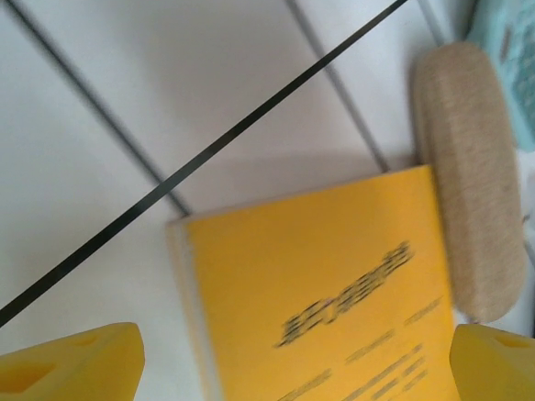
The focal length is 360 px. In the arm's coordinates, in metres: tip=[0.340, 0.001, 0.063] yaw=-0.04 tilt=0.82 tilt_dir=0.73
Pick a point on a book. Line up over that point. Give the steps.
Book: pixel (317, 293)
Where the gripper would land: (228, 314)
Offset right in the image: about 0.038 m
Offset up in the image: about 0.005 m
Image right, in the arm's axes = (cos(yaw), sin(yaw)) = (cos(-0.04), sin(-0.04)) = (0.999, -0.040)
Image up, in the arm's axes = (-sin(yaw), cos(yaw)) = (0.040, 0.999)
Move = offset right * image right + offset up * image up = 0.038 * (0.999, -0.040) + 0.005 * (0.040, 0.999) = (0.038, 0.003) m
Goal = tip + move = (0.340, 0.001) + (0.038, 0.003) = (0.378, 0.004) m
Distance to move = sqrt(0.038^2 + 0.003^2) = 0.038 m
Already lined up (within 0.02 m)? 0.038 >= 0.02, so no
